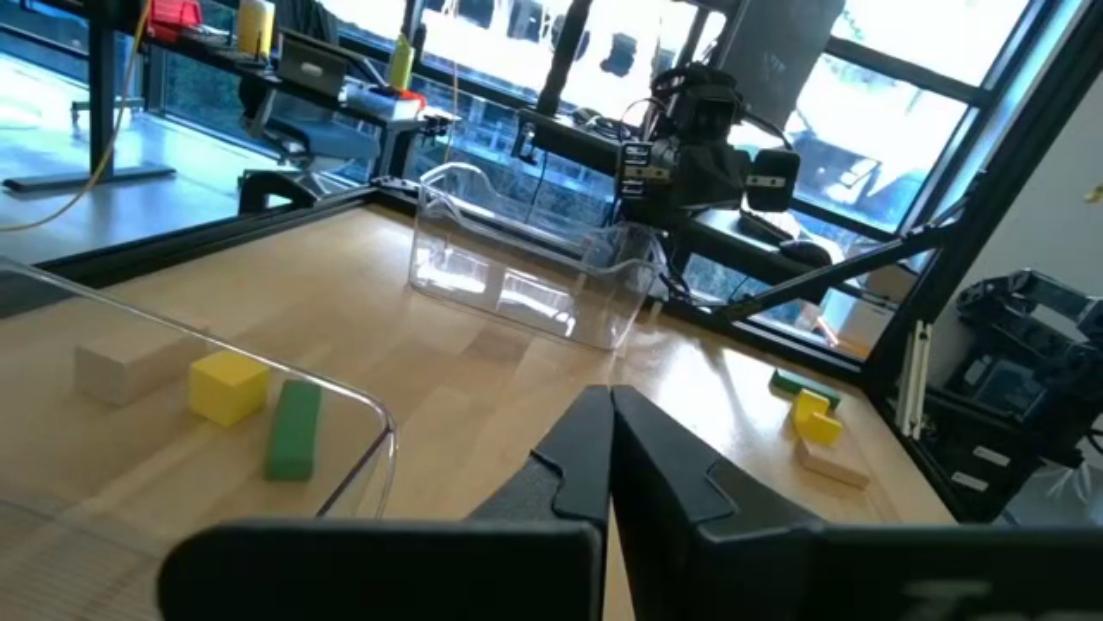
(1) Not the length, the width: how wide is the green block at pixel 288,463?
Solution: The width across the green block at pixel 288,463 works out to 2.5 centimetres.
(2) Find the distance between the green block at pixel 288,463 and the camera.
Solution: The picture puts the green block at pixel 288,463 at a depth of 30.6 centimetres.
